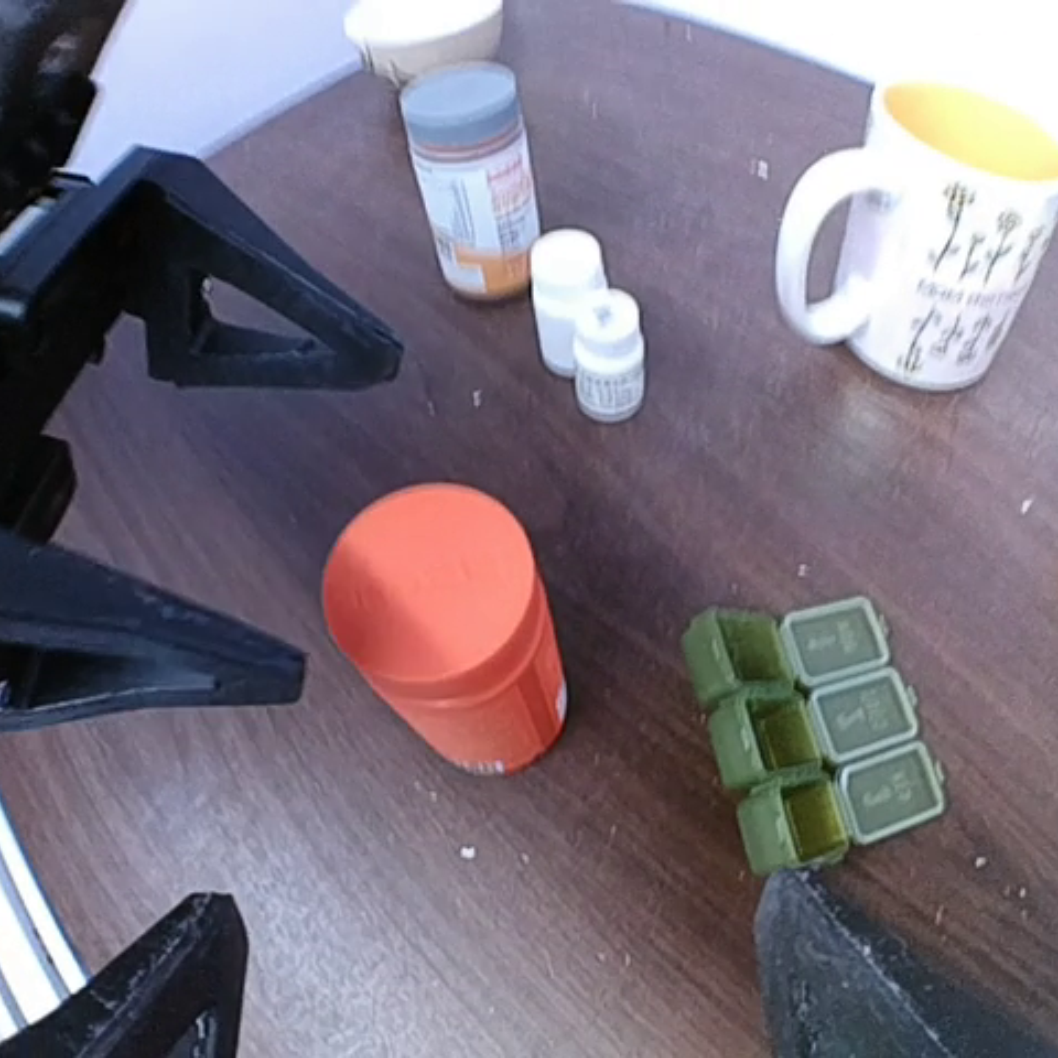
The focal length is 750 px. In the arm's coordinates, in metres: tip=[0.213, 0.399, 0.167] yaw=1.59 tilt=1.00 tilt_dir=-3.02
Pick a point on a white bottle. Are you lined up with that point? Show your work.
White bottle: at (607, 347)
Spot straight below the gripper: (580, 943)
Gap right in the image ≈ 0.028 m
Gap up in the image ≈ 0.209 m
Image right, in the arm's axes = (cos(yaw), sin(yaw)) = (cos(1.59), sin(1.59)) = (-0.019, 1.000)
Image up, in the arm's axes = (-sin(yaw), cos(yaw)) = (-1.000, -0.019)
Move = gap right × image right + gap up × image up = 0.028 × (-0.019, 1.000) + 0.209 × (-1.000, -0.019) = (-0.210, 0.024) m
Goal = tip + move = (0.213, 0.399) + (-0.210, 0.024) = (0.003, 0.423) m
Distance to move = √((-0.210)² + 0.024²) = 0.211 m
Lined up (within 0.02 m)? 0.211 ≥ 0.02, so no
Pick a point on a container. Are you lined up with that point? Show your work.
Container: at (461, 111)
Spot straight below the gripper: (580, 943)
Gap right in the image ≈ -0.016 m
Gap up in the image ≈ 0.291 m
Image right, in the arm's axes = (cos(yaw), sin(yaw)) = (cos(1.59), sin(1.59)) = (-0.019, 1.000)
Image up, in the arm's axes = (-sin(yaw), cos(yaw)) = (-1.000, -0.019)
Move = gap right × image right + gap up × image up = -0.016 × (-0.019, 1.000) + 0.291 × (-1.000, -0.019) = (-0.291, -0.022) m
Goal = tip + move = (0.213, 0.399) + (-0.291, -0.022) = (-0.078, 0.377) m
Distance to move = √((-0.291)² + (-0.022)²) = 0.292 m
Lined up (within 0.02 m)? 0.292 ≥ 0.02, so no
